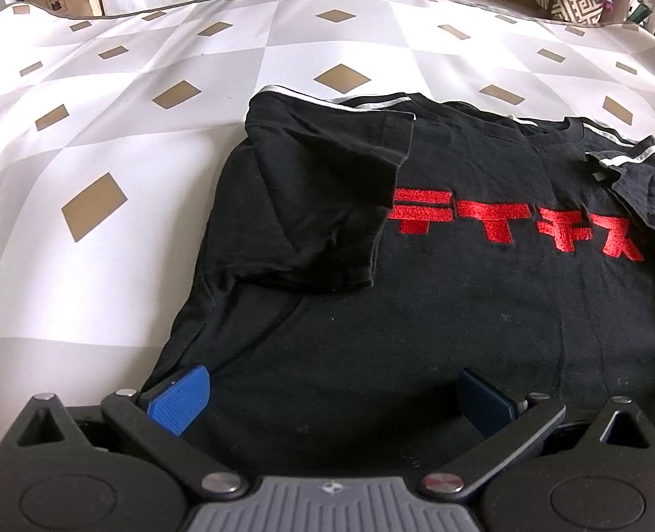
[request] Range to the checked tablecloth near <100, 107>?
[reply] roughly 13.2 inches
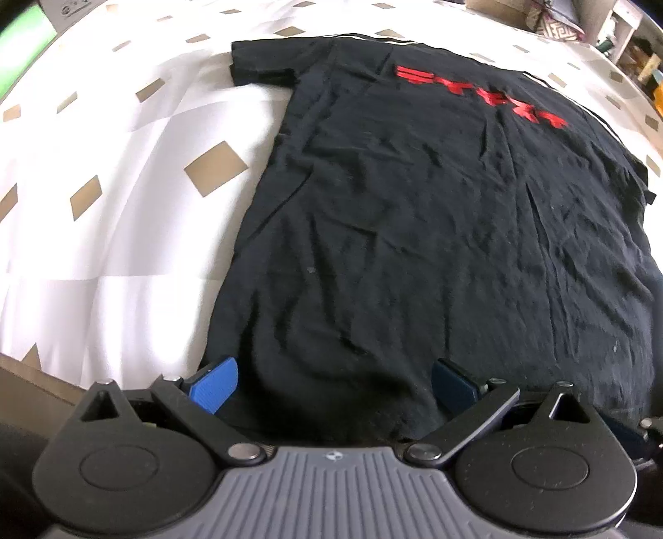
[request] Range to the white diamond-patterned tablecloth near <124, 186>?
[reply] roughly 8.7 inches
